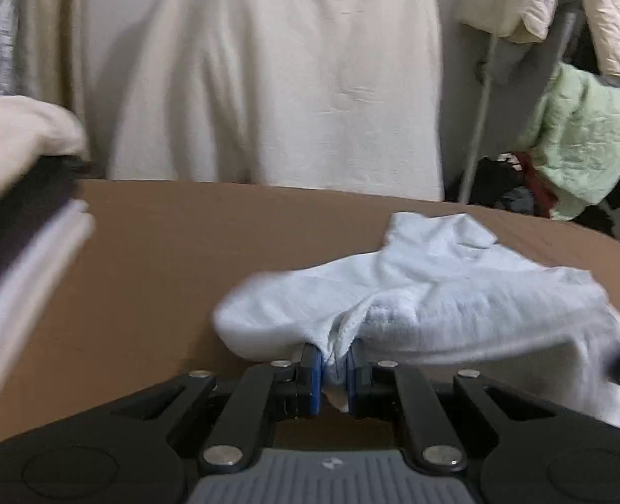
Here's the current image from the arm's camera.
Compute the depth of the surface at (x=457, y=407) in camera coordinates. 84mm, roughly.
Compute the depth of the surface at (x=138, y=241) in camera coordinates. 438mm, roughly.
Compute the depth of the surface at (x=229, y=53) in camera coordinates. 758mm, roughly.
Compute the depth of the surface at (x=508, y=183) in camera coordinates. 1035mm, roughly.
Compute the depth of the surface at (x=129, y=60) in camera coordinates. 1027mm, roughly.
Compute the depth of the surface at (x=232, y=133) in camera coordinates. 853mm, roughly.
